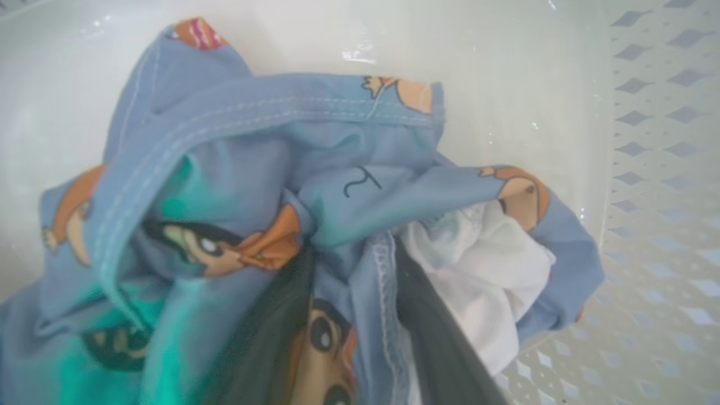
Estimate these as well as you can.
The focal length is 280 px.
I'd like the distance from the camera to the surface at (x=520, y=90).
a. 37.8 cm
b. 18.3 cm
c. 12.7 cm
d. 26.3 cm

c

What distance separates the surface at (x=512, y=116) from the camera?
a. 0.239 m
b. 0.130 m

b

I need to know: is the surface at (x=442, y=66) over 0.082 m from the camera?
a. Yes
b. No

a

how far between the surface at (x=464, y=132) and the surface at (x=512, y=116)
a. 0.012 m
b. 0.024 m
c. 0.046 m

b

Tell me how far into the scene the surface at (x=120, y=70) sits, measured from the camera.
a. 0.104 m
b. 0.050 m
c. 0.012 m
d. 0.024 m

a

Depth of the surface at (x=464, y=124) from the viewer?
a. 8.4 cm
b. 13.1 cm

b

